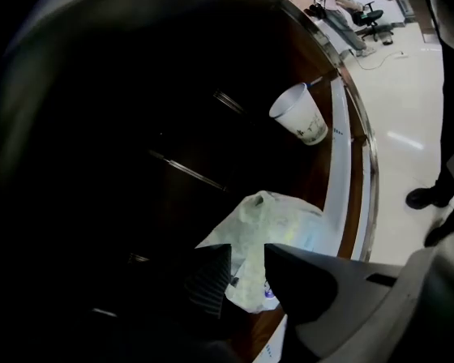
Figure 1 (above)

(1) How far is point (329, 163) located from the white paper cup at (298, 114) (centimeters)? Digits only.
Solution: 8.1
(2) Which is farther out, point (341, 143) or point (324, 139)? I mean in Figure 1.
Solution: point (324, 139)
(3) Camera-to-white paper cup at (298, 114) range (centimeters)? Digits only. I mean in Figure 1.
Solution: 13.5
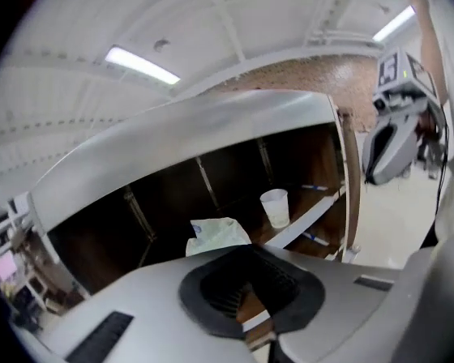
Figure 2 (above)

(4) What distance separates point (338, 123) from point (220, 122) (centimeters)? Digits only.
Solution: 36.0
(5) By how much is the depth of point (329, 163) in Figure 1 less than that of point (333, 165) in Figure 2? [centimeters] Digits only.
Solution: 18.4
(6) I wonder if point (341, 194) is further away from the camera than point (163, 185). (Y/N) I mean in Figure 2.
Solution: N
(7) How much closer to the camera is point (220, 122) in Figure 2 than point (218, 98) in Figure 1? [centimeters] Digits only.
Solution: 28.9
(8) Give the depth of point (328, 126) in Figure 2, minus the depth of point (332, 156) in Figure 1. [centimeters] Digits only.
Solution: 15.6
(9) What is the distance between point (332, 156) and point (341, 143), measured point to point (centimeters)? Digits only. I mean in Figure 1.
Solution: 2.6
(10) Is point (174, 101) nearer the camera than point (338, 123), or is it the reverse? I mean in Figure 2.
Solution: point (174, 101)
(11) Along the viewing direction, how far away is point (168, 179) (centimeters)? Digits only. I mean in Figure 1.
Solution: 36.5
